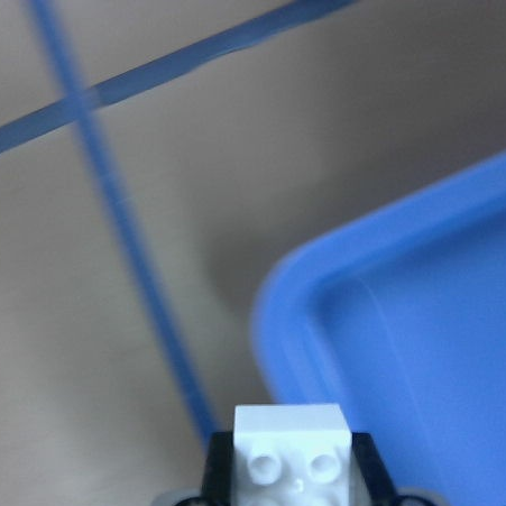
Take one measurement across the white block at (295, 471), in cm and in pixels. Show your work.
Actual size ≈ 3.0 cm
Endpoints: (235, 471), (349, 471)
Size in the image = 349 − 235 = 114 px
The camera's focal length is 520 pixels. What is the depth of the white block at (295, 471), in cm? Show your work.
Distance = focal length × actual size ÷ size in the image = 520 × 3.0 ÷ 114 = 13.7 cm
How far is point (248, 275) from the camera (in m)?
0.232
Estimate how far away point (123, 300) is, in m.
0.237
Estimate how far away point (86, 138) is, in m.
0.228
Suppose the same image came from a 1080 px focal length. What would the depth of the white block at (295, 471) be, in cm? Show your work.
Distance = focal length × actual size ÷ size in the image = 1080 × 3.0 ÷ 114 = 28.4 cm
